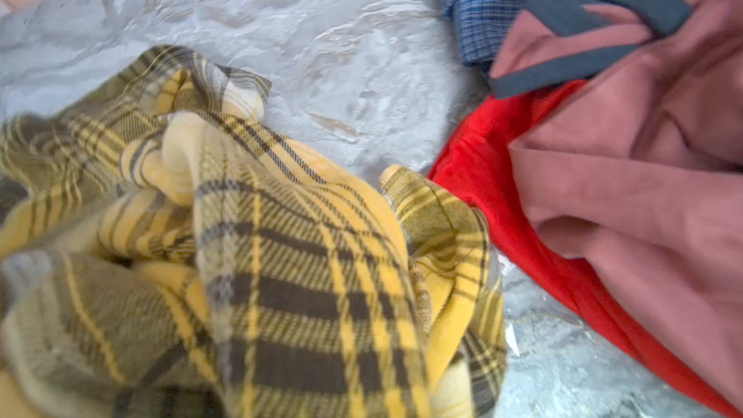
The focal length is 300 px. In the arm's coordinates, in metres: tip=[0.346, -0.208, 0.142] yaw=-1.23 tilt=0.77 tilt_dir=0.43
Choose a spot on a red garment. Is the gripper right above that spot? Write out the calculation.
Red garment: pixel (472, 169)
Going straight down, the gripper lands at: (343, 332)
Gap right in the picture: about 0.102 m
Gap up in the picture: about 0.110 m
Picture right, in the arm's axes = (cos(yaw), sin(yaw)) = (cos(-1.23), sin(-1.23)) = (0.334, -0.942)
Picture up, in the arm's axes = (-sin(yaw), cos(yaw)) = (0.942, 0.334)
Move = gap right * picture right + gap up * picture up = 0.102 * (0.334, -0.942) + 0.110 * (0.942, 0.334) = (0.138, -0.059) m
New position = tip + move = (0.346, -0.208) + (0.138, -0.059) = (0.484, -0.267) m
Distance to move = sqrt(0.138^2 + (-0.059)^2) = 0.150 m
Lined up (within 0.02 m)? 0.150 >= 0.02, so no
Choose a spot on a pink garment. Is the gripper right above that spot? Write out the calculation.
Pink garment: pixel (635, 176)
Going straight down, the gripper lands at: (343, 332)
Gap right in the picture: about 0.153 m
Gap up in the picture: about 0.076 m
Picture right, in the arm's axes = (cos(yaw), sin(yaw)) = (cos(-1.23), sin(-1.23)) = (0.334, -0.942)
Picture up, in the arm's axes = (-sin(yaw), cos(yaw)) = (0.942, 0.334)
Move = gap right * picture right + gap up * picture up = 0.153 * (0.334, -0.942) + 0.076 * (0.942, 0.334) = (0.123, -0.119) m
New position = tip + move = (0.346, -0.208) + (0.123, -0.119) = (0.469, -0.327) m
Distance to move = sqrt(0.123^2 + (-0.119)^2) = 0.171 m
Lined up (within 0.02 m)? 0.171 >= 0.02, so no
